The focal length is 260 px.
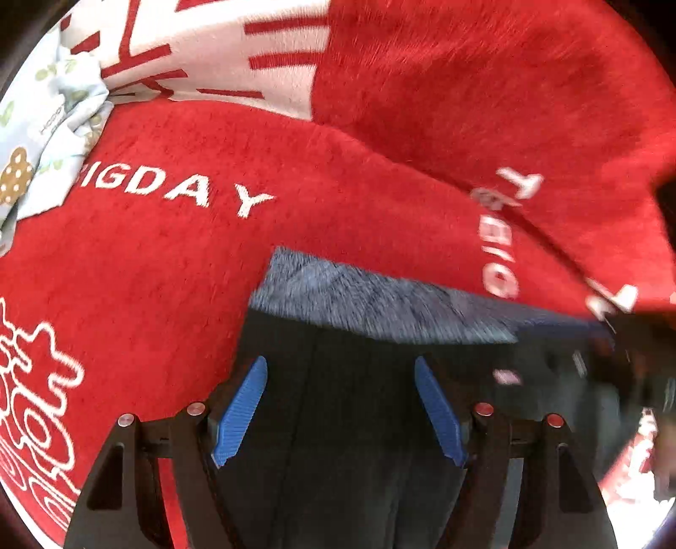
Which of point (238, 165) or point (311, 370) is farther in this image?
point (238, 165)

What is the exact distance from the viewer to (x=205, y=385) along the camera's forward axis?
0.386 ft

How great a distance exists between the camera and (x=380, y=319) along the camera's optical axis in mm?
137

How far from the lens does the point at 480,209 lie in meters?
0.207

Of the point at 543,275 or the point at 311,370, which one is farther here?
the point at 543,275

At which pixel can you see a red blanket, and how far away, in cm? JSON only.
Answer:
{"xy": [169, 254], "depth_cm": 14.1}

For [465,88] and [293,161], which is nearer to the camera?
[465,88]

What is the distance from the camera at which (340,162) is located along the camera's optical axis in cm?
19.8

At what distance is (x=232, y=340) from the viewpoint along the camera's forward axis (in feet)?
0.438

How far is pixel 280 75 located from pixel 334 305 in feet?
0.642

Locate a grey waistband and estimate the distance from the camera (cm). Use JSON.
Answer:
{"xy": [372, 303], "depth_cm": 14.0}

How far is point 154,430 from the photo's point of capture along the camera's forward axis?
0.062 m

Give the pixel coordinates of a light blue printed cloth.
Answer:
(50, 139)

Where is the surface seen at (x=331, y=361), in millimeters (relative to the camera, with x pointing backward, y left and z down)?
(-127, 4, 37)

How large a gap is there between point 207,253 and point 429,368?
5.60 inches

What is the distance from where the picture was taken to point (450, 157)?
0.189m

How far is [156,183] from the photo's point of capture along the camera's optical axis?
0.498 feet

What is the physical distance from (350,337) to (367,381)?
0.025 metres

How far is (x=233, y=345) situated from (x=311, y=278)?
0.058m

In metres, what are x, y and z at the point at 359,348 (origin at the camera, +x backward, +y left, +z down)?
(-0.131, -0.010, 0.032)
